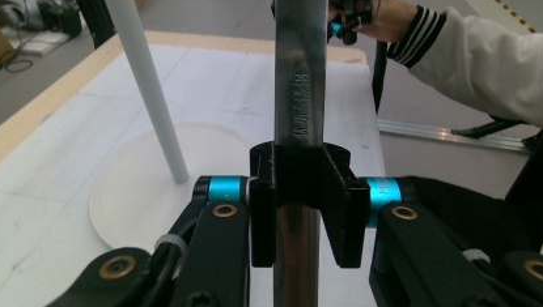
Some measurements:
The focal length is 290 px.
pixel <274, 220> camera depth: 8 cm
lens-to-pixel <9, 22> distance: 195 cm
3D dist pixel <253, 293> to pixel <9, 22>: 267 cm
